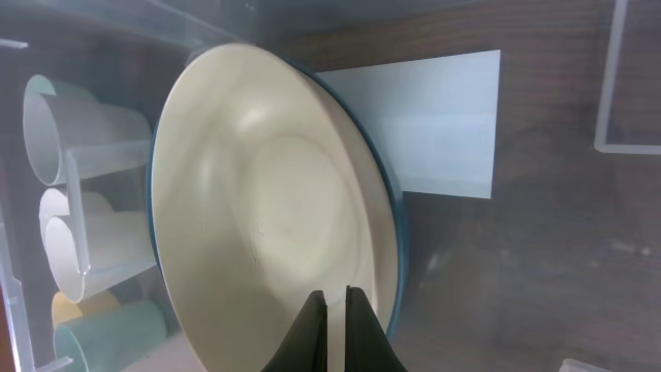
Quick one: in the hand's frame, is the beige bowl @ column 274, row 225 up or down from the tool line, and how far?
5.8 centimeters down

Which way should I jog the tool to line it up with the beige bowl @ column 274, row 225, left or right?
Left

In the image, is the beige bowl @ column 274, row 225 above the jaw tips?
Yes

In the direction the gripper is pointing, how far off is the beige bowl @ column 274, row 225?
13.9 centimeters

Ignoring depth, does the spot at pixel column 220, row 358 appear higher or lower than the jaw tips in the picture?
Lower

